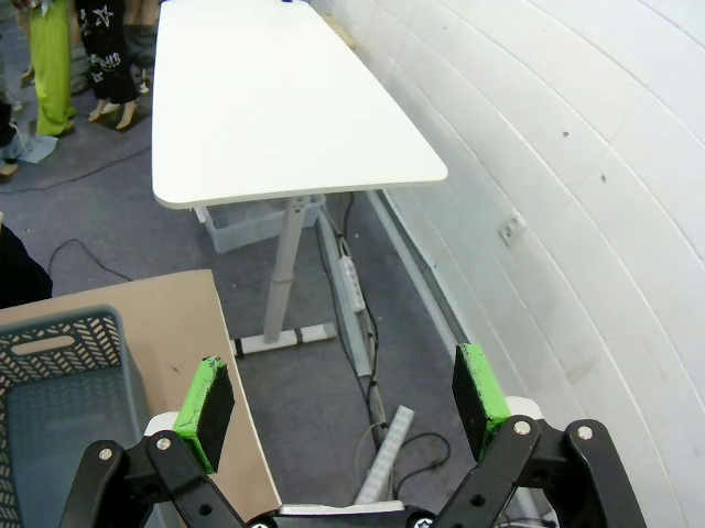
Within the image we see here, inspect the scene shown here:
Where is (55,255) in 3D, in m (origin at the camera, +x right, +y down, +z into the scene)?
(-1.292, -0.081, 1.422)

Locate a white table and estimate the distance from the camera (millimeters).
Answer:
(275, 99), 859 millimeters

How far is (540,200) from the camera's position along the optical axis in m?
1.153

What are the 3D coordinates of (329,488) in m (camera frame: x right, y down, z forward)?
(-0.076, 0.708, 1.203)

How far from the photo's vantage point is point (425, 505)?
4.043 ft

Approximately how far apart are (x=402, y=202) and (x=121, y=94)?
1.746 m

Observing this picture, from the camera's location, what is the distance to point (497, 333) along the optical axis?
56.70 inches

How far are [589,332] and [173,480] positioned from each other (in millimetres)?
1224

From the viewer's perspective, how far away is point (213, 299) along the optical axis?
0.522 meters

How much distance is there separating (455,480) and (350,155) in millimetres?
1178

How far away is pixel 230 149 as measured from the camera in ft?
2.362

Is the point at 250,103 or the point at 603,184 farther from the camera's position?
the point at 603,184

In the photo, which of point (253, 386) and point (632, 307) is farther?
point (253, 386)

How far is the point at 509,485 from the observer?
0.249 feet

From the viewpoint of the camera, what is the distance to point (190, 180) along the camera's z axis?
64.4 cm

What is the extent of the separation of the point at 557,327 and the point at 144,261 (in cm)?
158.3

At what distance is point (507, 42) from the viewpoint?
110.6 cm

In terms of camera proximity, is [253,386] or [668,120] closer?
[668,120]
